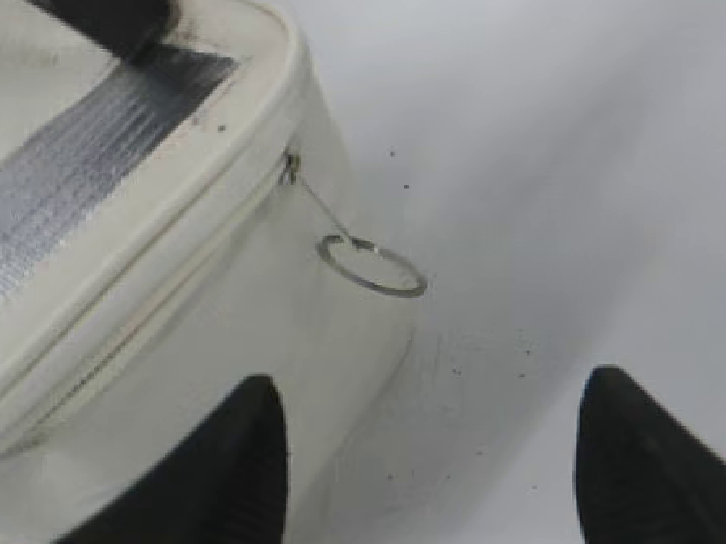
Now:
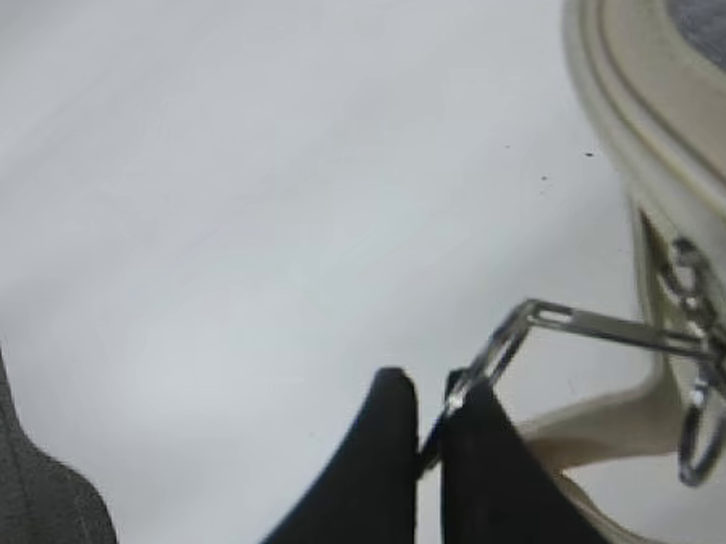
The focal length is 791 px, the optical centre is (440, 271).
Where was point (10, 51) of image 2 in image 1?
out of view
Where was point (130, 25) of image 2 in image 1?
out of view
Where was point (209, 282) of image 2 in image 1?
out of view
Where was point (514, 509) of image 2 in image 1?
on the gripper
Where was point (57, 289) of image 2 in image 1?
out of view
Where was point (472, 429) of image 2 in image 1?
on the gripper
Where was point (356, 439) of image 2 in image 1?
on the gripper
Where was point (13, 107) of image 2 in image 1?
out of view
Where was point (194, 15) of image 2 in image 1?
out of view
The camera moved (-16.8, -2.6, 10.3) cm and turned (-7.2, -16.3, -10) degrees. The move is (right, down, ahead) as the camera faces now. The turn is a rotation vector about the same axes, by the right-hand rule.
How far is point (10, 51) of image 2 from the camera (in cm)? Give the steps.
Same point in image 1: out of view, so can't triangulate
Estimated depth: about 39.1 cm
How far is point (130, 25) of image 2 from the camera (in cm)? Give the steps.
Same point in image 1: out of view, so can't triangulate
Estimated depth: about 36.4 cm
